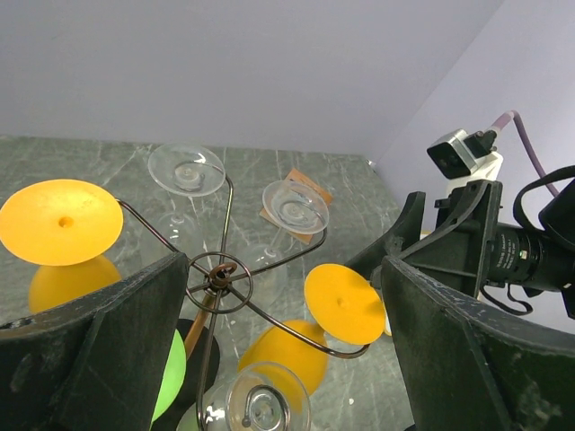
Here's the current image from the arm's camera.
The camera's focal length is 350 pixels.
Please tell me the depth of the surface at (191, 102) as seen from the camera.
Estimated at 29.4 inches.
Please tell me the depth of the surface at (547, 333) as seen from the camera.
Estimated at 2.8 inches.
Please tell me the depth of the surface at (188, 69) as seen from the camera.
Estimated at 26.8 inches.
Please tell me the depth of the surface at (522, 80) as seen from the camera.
Estimated at 30.4 inches.
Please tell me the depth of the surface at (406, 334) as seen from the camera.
Estimated at 4.6 inches.
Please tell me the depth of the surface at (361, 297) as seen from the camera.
Estimated at 11.9 inches.
